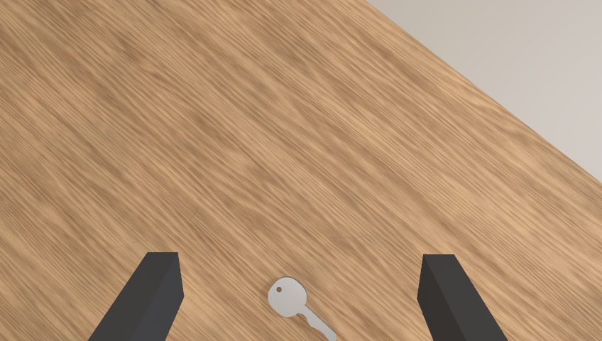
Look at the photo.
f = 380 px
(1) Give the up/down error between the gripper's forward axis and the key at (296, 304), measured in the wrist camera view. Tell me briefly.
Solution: Shift 0.102 metres down to line up.
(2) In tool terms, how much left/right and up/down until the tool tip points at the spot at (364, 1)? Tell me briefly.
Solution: You'd go 0.046 metres to the right and 0.107 metres up.
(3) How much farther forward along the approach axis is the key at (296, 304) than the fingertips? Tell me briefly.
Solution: 0.099 metres along the approach axis.
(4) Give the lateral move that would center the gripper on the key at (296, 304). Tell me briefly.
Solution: 0.004 metres to the left.
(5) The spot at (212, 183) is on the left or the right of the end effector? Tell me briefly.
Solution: My answer: left.
